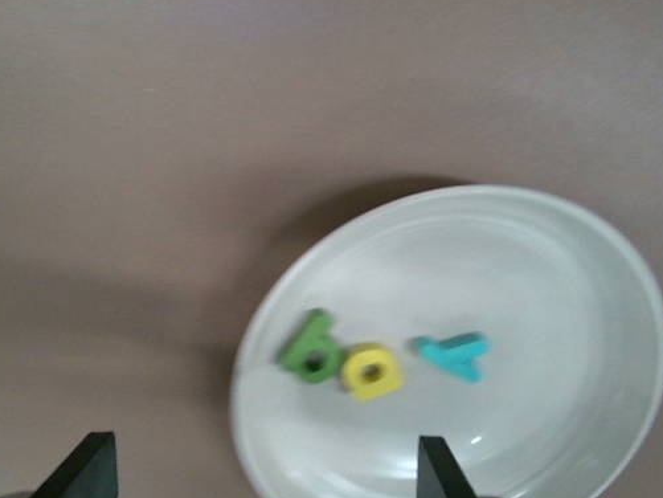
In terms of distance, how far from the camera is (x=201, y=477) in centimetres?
26.0

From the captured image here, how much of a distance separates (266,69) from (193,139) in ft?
0.13

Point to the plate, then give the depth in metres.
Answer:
[567, 338], 0.250 metres

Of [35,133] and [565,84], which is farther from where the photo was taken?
[565,84]

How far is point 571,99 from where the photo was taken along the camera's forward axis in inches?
8.79

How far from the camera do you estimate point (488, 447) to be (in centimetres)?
26.9

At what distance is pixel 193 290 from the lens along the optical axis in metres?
0.23

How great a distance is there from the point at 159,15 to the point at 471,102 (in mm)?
130

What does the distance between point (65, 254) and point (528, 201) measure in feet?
0.64

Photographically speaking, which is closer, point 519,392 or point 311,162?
point 311,162

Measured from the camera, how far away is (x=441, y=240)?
22.6 centimetres

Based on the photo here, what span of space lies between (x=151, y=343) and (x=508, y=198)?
17.0cm

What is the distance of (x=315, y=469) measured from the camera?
0.25m

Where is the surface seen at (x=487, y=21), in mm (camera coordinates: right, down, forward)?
(62, -91, 209)

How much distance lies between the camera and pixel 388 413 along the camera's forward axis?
9.98 inches

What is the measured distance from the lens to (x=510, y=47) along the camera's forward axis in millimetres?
214

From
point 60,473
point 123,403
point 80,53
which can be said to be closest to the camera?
point 60,473

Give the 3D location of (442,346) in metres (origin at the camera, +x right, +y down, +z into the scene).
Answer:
(0.052, 0.046, 0.242)
